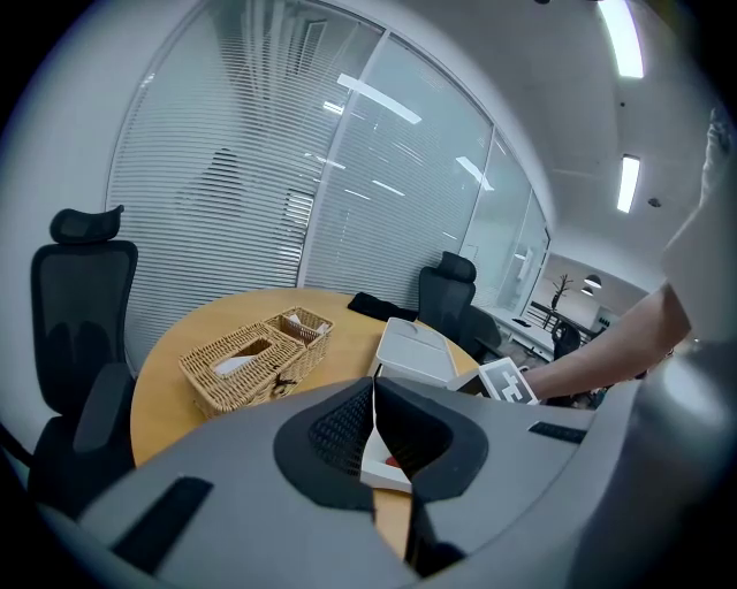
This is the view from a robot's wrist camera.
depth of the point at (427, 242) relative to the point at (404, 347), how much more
623 mm
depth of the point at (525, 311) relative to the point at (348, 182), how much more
2055 mm
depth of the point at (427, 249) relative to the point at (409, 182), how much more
229 mm
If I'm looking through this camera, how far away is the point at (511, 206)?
1344 mm
